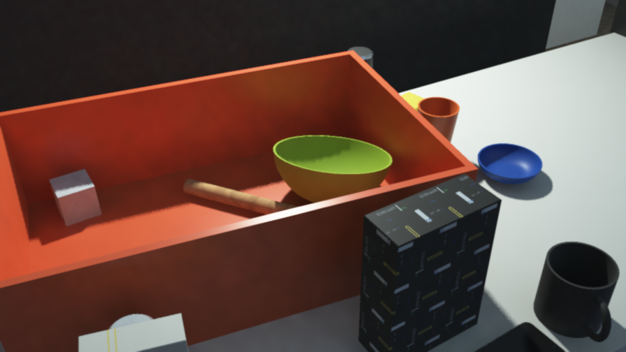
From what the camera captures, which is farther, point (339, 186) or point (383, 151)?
point (383, 151)

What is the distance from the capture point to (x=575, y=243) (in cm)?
83.4

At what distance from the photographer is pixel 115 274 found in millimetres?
709

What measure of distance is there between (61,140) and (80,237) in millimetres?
160

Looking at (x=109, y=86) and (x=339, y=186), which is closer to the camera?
(x=339, y=186)

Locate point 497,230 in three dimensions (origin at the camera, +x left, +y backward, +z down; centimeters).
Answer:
(-28.7, -99.0, 8.5)

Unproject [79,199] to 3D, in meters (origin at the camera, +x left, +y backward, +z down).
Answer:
(0.364, -0.996, 0.037)

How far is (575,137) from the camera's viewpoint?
120.9cm

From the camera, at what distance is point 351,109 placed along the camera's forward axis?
3.850 ft

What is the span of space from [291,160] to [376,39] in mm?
585

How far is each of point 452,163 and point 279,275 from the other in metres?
0.28

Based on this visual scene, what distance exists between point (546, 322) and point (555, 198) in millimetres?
293

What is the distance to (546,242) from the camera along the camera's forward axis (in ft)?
3.17

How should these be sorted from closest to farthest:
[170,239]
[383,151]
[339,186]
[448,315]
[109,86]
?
[170,239] → [448,315] → [339,186] → [383,151] → [109,86]

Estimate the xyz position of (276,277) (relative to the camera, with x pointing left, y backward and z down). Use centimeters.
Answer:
(4.6, -80.4, 12.8)

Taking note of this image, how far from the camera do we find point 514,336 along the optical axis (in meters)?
0.81

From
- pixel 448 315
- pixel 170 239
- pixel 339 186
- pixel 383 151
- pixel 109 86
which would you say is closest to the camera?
pixel 170 239

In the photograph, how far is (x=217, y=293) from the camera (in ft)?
2.57

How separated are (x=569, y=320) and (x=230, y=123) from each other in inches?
24.54

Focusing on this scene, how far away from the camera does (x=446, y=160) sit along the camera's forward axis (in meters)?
0.88

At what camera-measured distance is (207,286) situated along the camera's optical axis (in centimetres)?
76.9

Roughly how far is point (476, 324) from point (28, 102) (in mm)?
908
